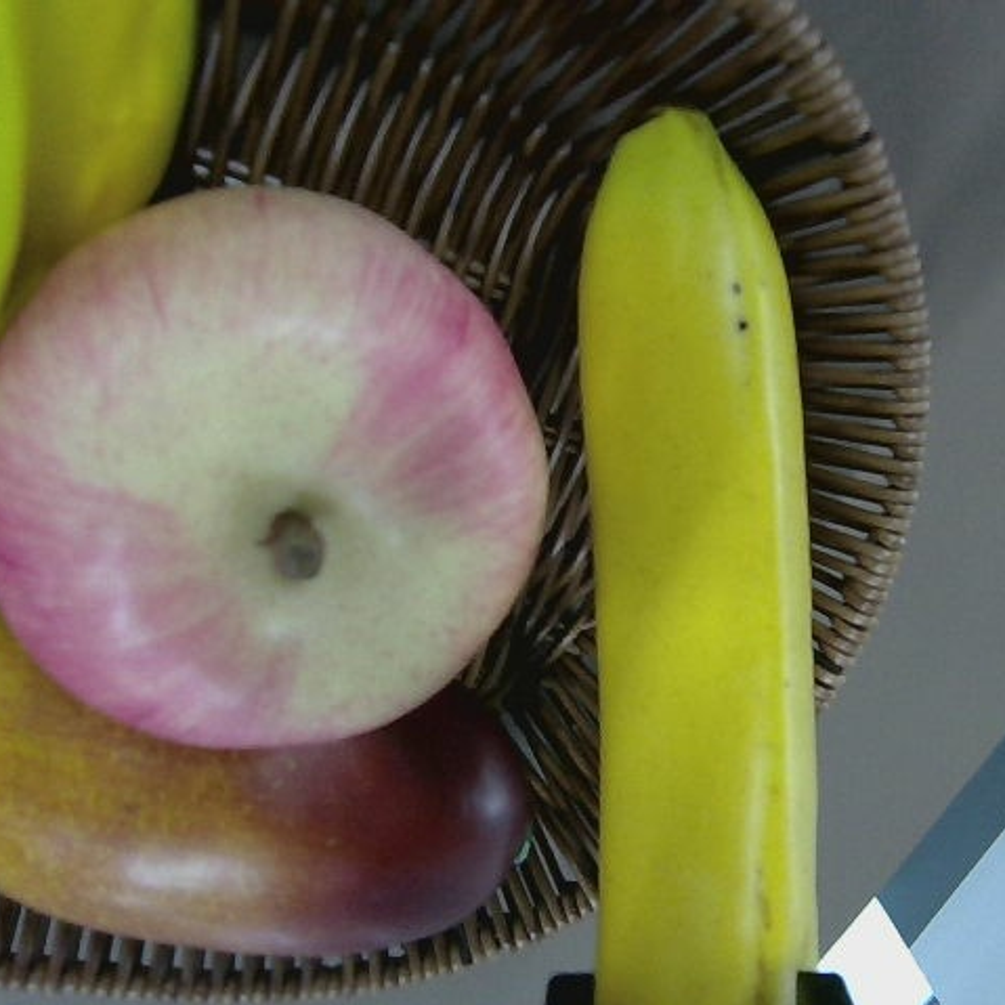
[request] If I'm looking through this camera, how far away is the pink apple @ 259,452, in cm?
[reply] Around 12.8 cm
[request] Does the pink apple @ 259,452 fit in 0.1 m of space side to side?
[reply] Yes
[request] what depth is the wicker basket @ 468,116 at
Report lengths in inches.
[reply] Around 6.9 in
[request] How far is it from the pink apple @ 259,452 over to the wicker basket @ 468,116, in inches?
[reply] Around 3.2 in
